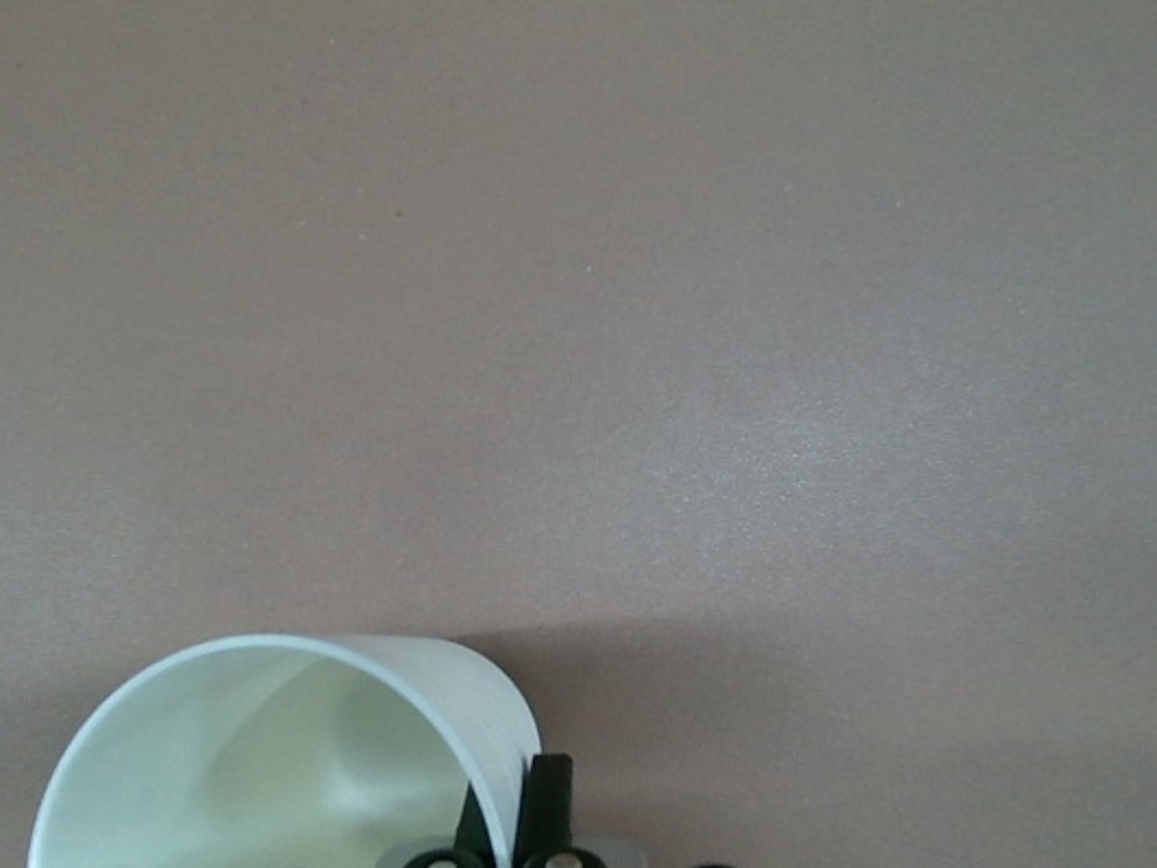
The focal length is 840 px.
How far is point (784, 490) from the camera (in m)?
0.208
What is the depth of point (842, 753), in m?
0.200
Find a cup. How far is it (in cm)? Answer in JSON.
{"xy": [251, 758], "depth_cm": 17.2}
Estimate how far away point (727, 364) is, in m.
0.212
